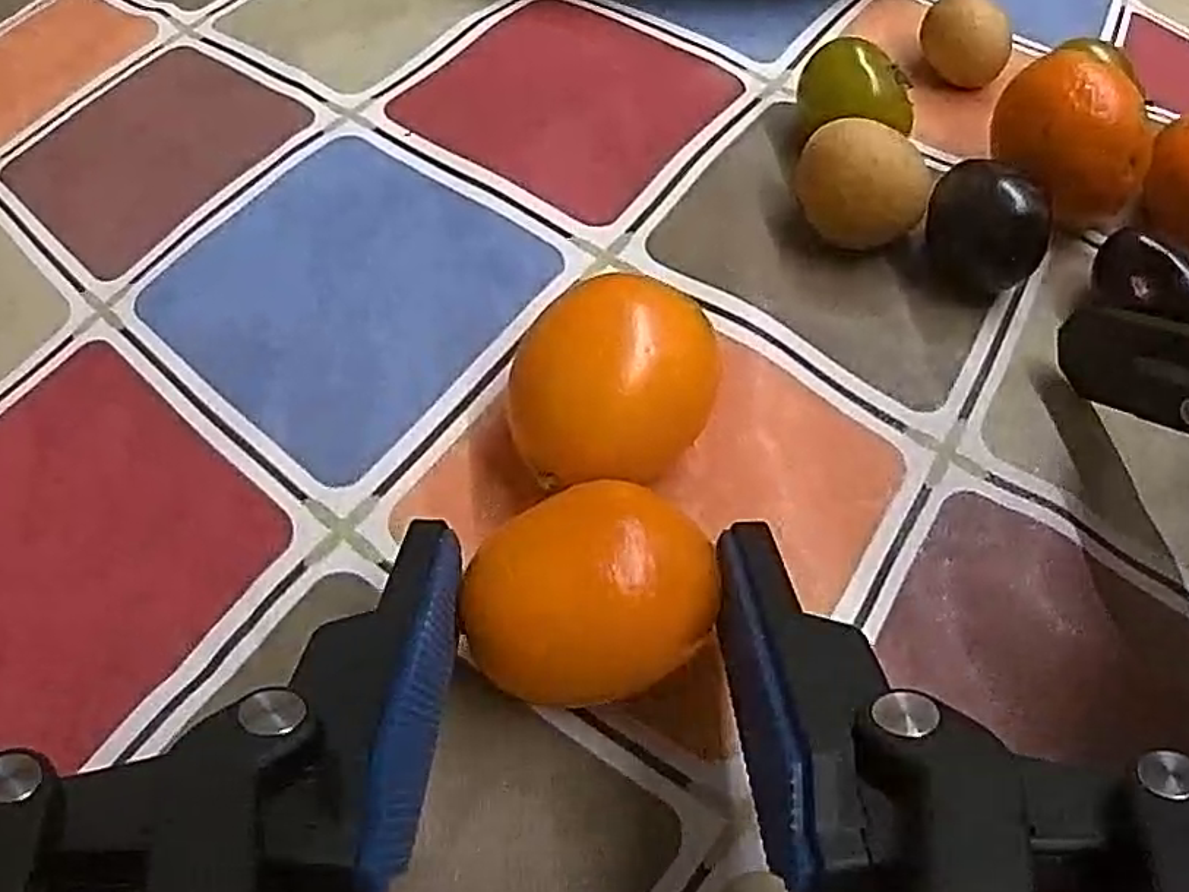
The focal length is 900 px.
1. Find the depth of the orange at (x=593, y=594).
4.3 inches
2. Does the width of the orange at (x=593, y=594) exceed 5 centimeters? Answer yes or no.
no
